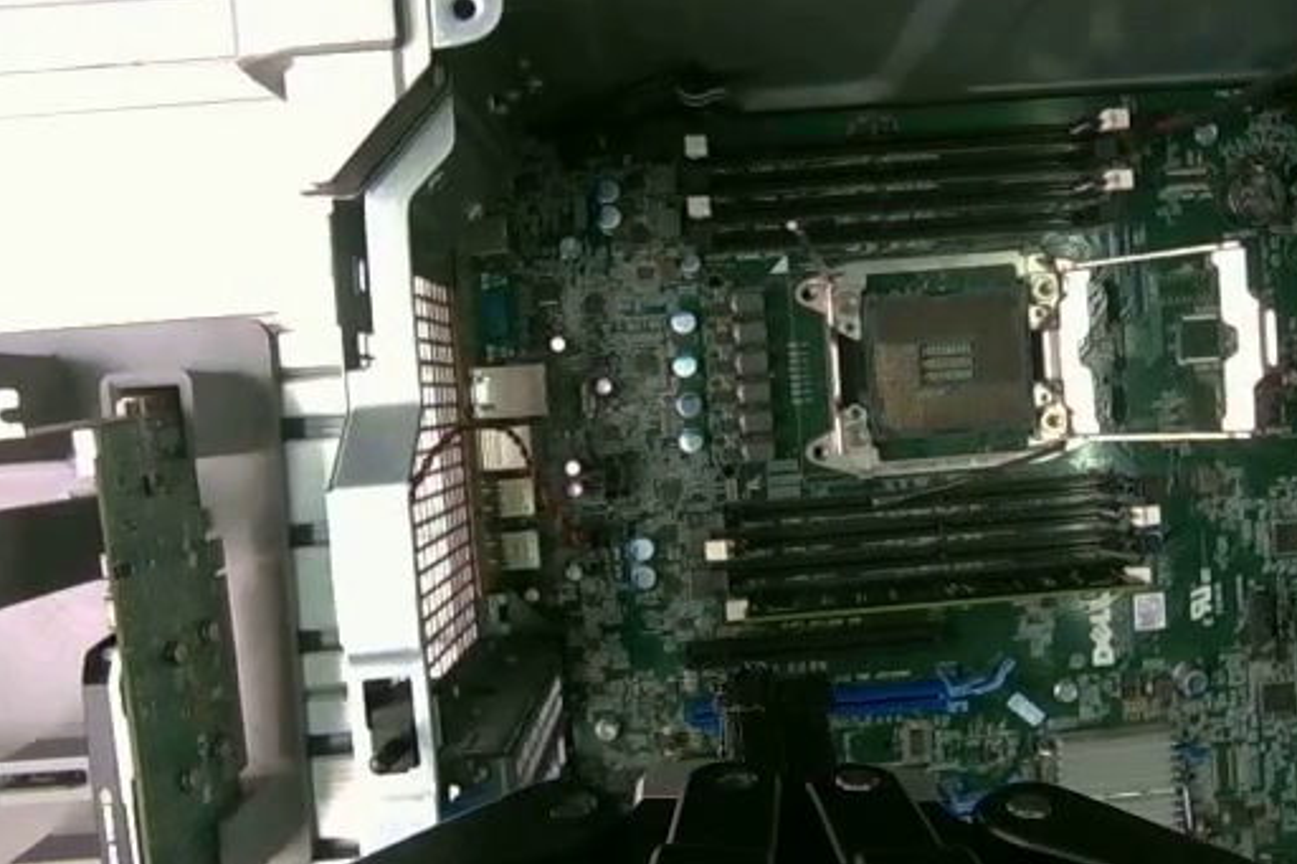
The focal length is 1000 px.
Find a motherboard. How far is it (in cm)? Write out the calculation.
Position in the image: (923, 409)
Endpoints: (889, 110), (919, 770)
Apparent size = √((919 - 889)² + (770 - 110)²) = 661 px
Physical size ≈ 23.4 cm
Distance = focal length × physical size / apparent size = 1000 × 23.4 / 661 = 35.4 cm
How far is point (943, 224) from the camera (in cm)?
35.0
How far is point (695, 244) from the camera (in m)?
0.347
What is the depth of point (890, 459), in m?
0.352
